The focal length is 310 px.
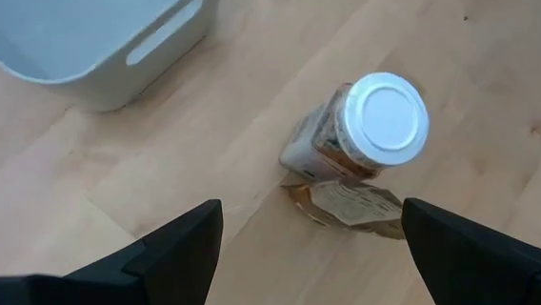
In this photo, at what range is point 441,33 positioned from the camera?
289mm

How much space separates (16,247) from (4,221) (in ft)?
0.06

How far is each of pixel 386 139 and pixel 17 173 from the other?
0.724 feet

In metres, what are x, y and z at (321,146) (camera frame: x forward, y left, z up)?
(0.161, -0.027, 0.003)

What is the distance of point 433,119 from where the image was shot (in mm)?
273

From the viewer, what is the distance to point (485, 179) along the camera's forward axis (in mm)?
277

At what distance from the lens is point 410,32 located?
28.0 cm

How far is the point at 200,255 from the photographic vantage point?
0.09 m

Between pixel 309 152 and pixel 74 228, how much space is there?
158 mm

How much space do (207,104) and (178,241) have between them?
16.7 cm

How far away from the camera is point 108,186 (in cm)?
20.8

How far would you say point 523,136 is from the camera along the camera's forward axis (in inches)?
11.59

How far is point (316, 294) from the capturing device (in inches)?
8.99

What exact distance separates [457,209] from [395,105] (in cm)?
18.0

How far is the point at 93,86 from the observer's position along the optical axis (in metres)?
0.16

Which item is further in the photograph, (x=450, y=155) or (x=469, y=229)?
(x=450, y=155)

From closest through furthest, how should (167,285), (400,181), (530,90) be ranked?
(167,285) < (400,181) < (530,90)

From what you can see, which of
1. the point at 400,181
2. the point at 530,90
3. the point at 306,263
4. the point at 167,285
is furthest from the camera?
the point at 530,90

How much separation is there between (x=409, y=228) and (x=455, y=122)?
226 millimetres

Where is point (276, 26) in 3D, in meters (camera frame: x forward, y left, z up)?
(0.252, -0.005, 0.102)

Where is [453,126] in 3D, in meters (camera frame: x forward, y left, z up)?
(0.278, -0.169, 0.024)

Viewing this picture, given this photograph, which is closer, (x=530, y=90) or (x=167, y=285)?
(x=167, y=285)
